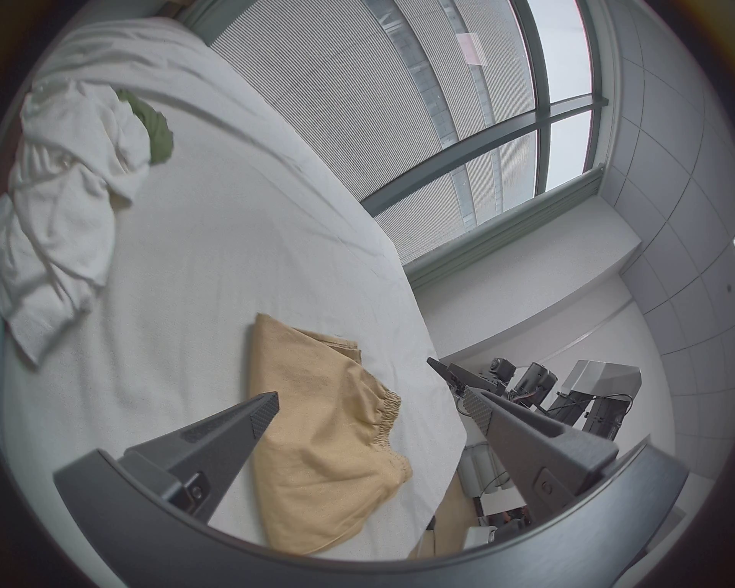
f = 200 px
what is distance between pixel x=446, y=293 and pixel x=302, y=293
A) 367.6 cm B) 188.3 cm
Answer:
B
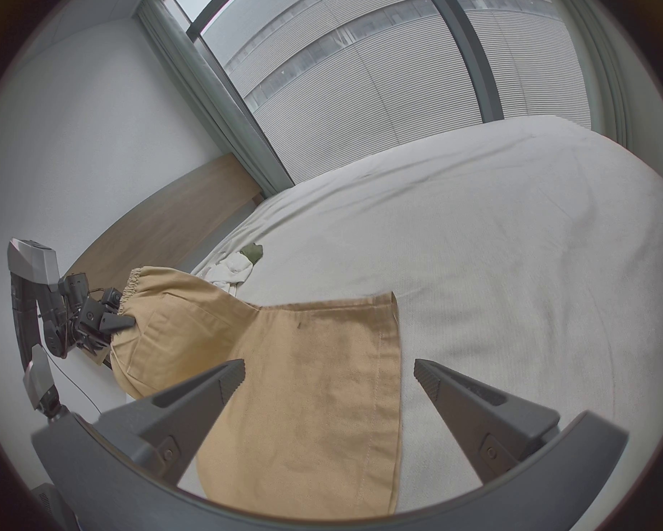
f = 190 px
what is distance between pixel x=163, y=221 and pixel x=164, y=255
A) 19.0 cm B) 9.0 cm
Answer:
A
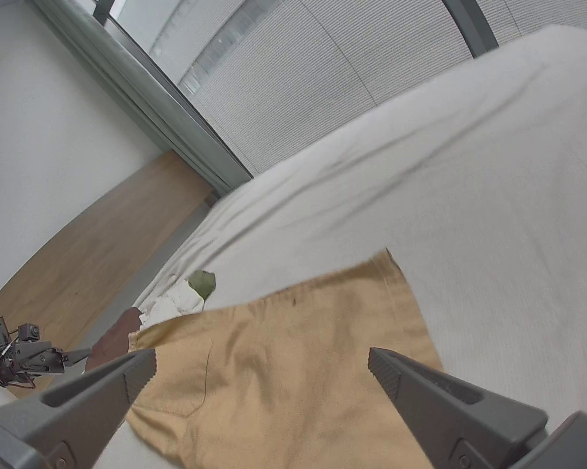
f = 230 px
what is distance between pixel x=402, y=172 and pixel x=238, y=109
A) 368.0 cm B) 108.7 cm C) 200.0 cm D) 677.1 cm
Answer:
B
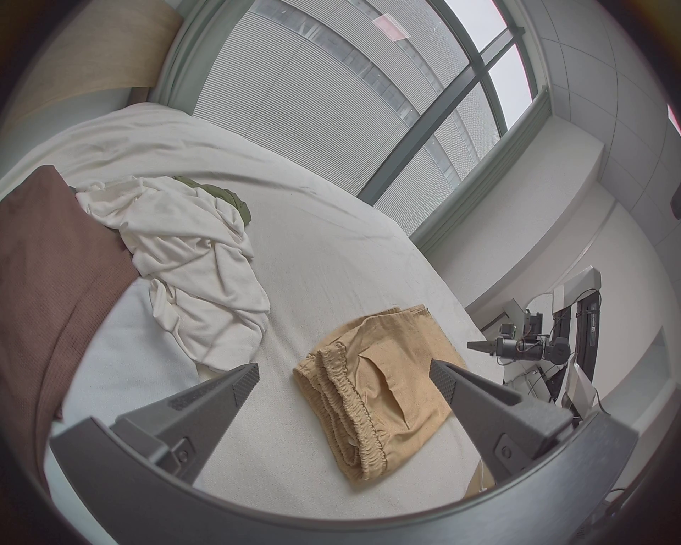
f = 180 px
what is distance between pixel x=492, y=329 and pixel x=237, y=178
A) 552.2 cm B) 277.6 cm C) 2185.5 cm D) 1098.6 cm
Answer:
B
